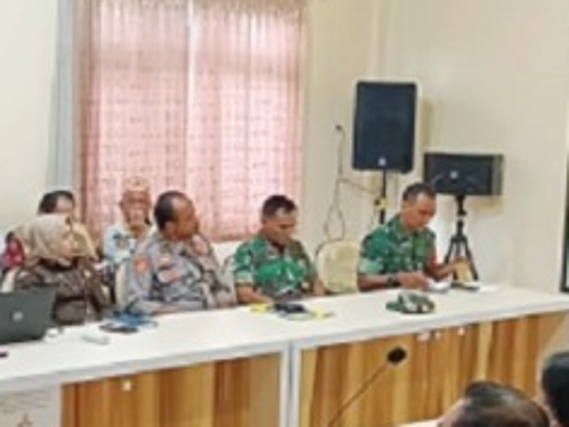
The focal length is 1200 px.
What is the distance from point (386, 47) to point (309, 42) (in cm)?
76

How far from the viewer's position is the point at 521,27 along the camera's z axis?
25.3ft

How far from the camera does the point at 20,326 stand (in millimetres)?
4066

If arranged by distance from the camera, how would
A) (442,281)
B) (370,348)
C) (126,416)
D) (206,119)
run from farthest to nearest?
(206,119)
(442,281)
(370,348)
(126,416)

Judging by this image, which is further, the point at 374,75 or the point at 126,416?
the point at 374,75

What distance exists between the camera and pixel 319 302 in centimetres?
529

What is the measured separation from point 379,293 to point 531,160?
8.11ft

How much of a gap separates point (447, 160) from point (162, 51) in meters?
2.01

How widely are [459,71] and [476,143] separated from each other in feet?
1.62

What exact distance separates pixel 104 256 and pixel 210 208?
109 centimetres

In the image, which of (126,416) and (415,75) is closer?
(126,416)

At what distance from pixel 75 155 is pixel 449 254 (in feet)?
8.46

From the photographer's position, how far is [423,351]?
16.8ft

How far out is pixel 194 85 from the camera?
7.28m

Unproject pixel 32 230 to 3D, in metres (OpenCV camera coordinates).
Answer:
(-1.15, 0.08, 5.42)

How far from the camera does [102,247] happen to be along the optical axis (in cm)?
671

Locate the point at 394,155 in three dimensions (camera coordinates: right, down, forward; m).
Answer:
(0.70, -0.37, 7.92)

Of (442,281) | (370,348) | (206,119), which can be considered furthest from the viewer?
(206,119)

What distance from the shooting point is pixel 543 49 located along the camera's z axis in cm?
761

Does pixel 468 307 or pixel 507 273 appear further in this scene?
pixel 507 273

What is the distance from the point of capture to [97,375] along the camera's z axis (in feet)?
12.8

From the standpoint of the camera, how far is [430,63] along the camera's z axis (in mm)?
8261

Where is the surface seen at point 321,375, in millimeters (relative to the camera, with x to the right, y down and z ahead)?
(140, 622, 4674)
